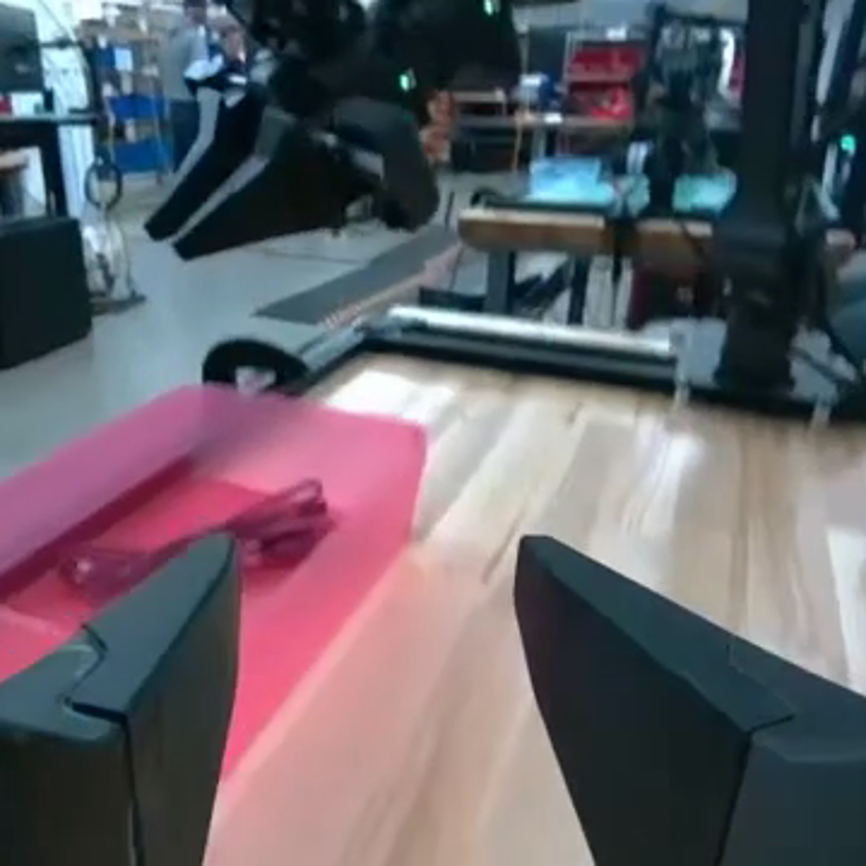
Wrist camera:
<question>Report the depth value at the pink translucent bin at column 208, row 448. Give it in centimetres. Roughly is fine. Digits only.</question>
<answer>54</answer>
<question>right shift needed to reach the pink translucent bin at column 208, row 448? Reply YES or NO.</question>
<answer>NO.</answer>
